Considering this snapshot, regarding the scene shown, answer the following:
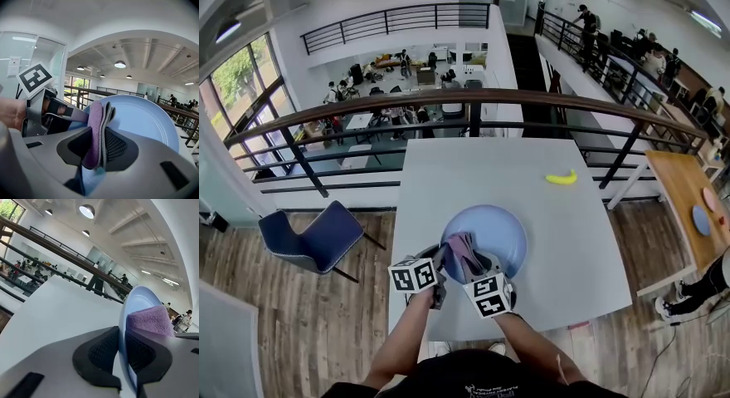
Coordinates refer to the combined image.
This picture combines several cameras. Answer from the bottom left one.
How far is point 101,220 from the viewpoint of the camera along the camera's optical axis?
3838 mm

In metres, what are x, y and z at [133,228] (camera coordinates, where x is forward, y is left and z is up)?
(3.014, -1.627, 3.711)

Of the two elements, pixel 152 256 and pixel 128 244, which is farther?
pixel 128 244

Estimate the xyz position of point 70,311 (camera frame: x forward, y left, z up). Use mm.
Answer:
(456, 165, -73)

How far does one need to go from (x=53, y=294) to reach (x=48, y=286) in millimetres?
84

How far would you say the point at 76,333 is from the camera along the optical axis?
358 mm

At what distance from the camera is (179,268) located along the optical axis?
4.177 feet

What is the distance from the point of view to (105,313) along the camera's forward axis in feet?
2.16

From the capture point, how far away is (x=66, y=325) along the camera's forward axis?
1.188 feet

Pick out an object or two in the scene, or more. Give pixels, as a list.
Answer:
- plate [134, 301]

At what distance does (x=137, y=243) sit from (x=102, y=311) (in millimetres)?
5125

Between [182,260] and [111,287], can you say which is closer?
[182,260]

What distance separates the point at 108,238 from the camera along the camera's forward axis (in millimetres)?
5176

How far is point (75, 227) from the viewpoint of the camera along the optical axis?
14.662 feet

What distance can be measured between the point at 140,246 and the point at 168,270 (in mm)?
2488

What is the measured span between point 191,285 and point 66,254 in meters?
3.47

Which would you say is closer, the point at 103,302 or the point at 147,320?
the point at 147,320

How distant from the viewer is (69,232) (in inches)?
182.02
